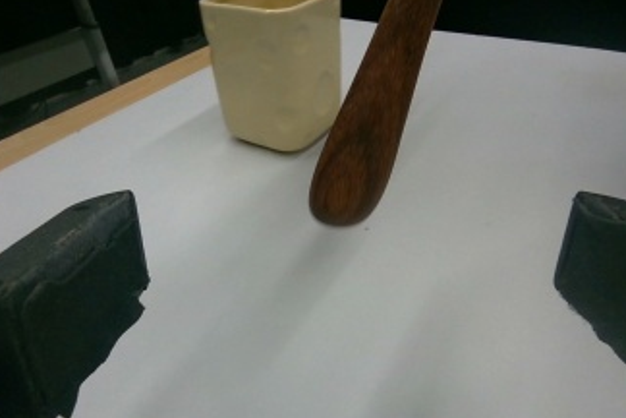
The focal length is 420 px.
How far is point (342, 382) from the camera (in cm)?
19.3
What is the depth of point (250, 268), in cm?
25.0
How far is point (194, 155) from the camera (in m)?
0.347
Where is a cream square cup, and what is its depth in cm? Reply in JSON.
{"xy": [275, 68], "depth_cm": 29.0}
